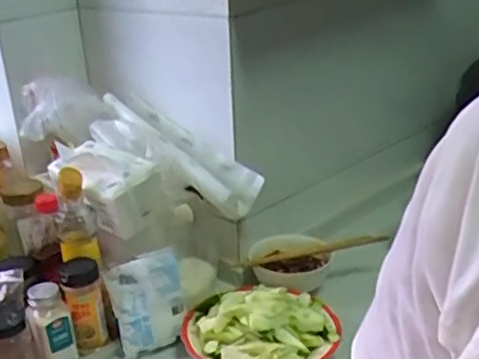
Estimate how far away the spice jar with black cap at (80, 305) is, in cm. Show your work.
Edge pixels: (75, 258), (93, 350)
True size ≈ 12.9 cm
Size in the image = √((93 - 75)² + (350 - 258)²) = 94 px
Focal length ≈ 650 px
Depth = focal length × true size / size in the image = 650 × 12.9 / 94 = 89.2 cm
